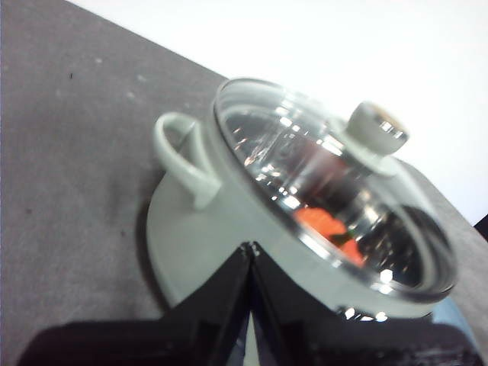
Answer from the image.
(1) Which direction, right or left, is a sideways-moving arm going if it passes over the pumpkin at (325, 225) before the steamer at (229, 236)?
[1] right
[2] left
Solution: [2] left
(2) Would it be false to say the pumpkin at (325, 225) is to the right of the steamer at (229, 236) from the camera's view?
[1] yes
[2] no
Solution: [2] no
